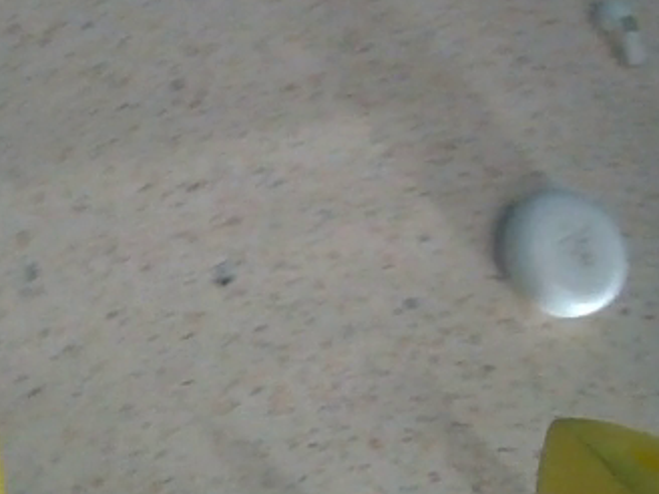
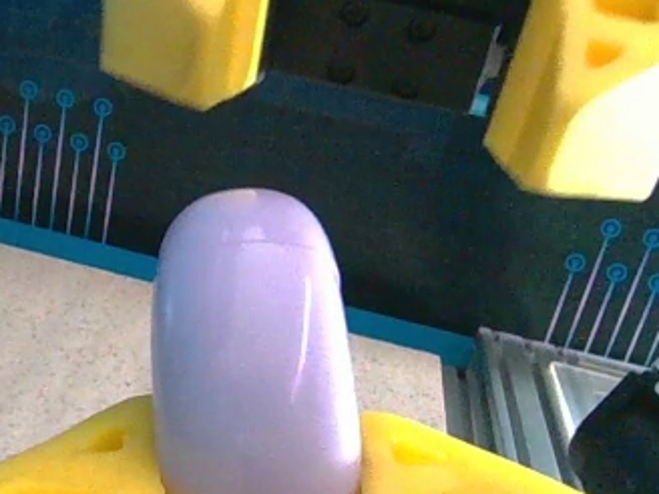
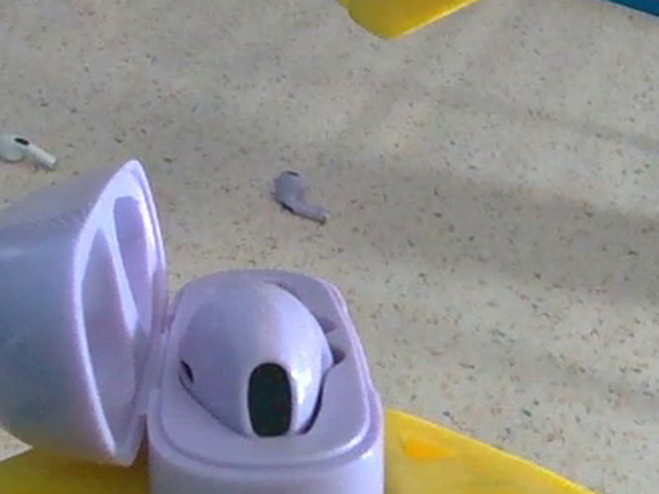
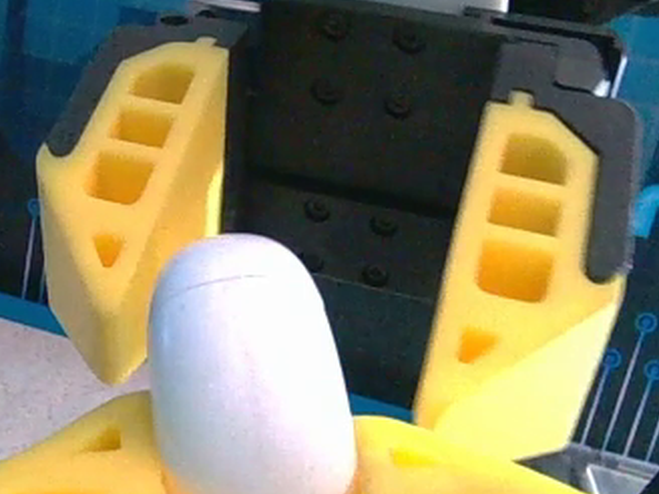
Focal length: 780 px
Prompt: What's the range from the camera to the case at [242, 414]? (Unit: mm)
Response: 73

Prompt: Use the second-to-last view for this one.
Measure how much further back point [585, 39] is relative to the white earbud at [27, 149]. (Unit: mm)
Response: 204

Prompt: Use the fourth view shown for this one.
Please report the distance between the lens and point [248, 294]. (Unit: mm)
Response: 79

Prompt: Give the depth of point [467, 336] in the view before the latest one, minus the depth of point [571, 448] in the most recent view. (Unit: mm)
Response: -354

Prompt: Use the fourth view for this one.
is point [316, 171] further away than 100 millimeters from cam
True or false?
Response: True.

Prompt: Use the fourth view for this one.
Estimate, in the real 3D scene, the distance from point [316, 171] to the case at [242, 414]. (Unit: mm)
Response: 113

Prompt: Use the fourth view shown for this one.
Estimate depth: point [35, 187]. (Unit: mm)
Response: 726

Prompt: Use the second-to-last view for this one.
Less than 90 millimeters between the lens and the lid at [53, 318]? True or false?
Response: True.

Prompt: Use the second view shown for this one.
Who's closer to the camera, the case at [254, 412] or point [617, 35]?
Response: case at [254, 412]

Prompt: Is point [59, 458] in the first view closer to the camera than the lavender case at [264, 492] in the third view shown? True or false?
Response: False.

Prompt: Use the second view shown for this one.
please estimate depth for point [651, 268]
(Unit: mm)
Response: 709

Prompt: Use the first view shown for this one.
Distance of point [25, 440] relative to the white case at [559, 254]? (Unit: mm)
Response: 199

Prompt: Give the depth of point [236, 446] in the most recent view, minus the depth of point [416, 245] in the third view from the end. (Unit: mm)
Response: -649

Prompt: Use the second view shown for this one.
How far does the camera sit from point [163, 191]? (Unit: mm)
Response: 723

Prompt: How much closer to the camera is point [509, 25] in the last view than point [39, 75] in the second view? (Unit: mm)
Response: 518

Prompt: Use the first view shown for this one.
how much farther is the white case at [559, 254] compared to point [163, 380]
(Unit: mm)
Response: 45

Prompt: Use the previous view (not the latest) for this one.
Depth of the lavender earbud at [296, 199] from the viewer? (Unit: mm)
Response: 403

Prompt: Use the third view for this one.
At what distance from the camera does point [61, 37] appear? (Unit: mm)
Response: 479

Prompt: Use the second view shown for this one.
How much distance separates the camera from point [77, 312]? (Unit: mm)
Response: 624

